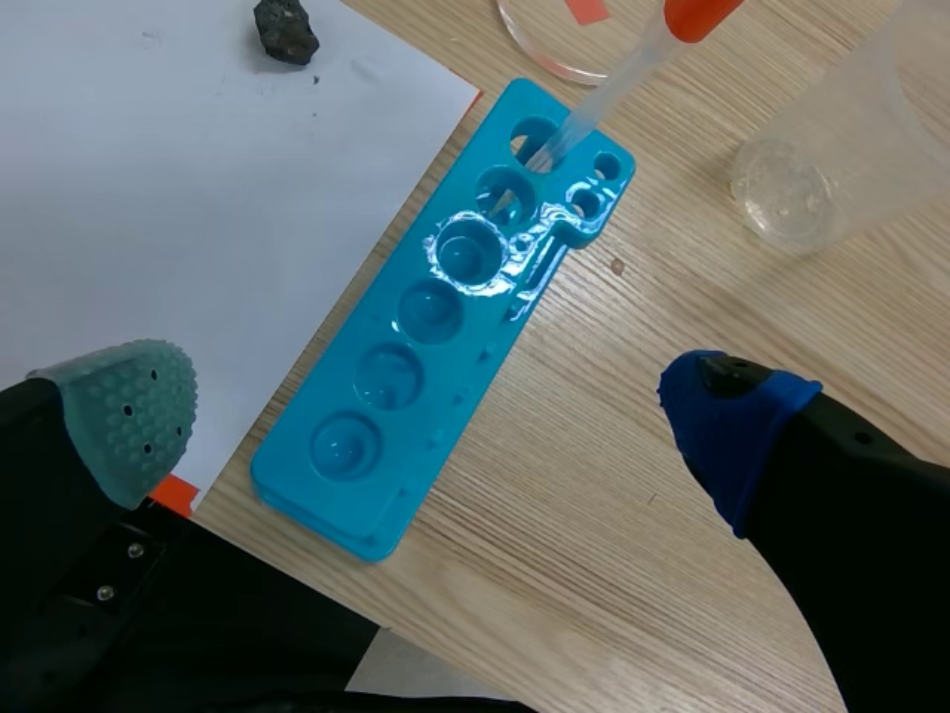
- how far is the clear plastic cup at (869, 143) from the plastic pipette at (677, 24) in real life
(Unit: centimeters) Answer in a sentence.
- It comes to 13.9 cm.
